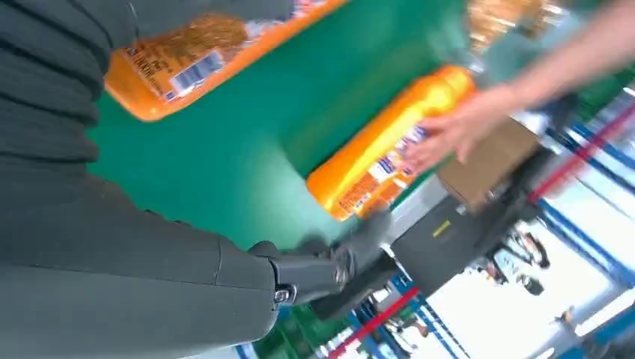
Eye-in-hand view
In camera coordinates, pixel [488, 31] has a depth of 47.1 centimetres.
